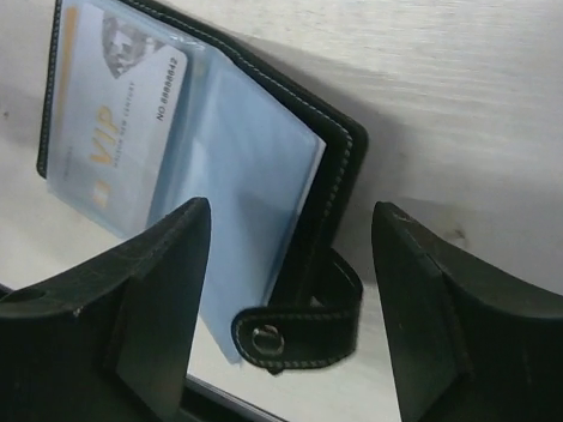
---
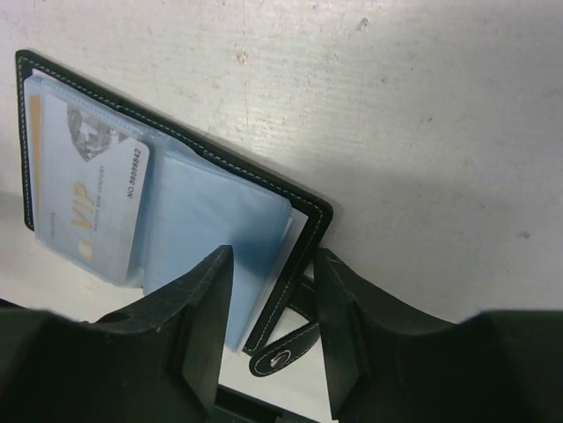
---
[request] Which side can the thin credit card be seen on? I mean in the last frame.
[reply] left
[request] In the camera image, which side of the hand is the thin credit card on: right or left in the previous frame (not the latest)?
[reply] left
